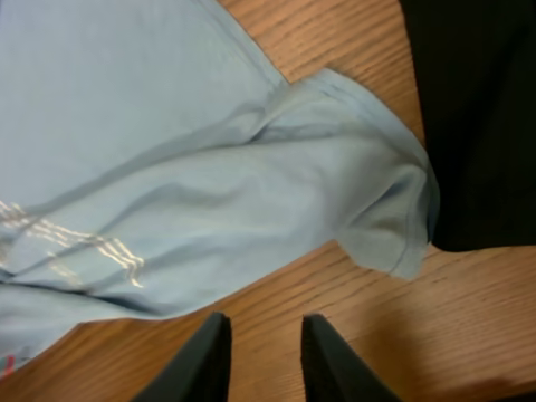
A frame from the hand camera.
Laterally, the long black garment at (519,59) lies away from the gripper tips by 5.8 in to the right.
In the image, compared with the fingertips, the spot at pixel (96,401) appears lower.
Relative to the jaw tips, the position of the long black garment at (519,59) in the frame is higher.
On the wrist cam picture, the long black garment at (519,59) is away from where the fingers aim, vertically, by 2.3 in up.
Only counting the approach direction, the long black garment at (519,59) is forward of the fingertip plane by 6.0 in.
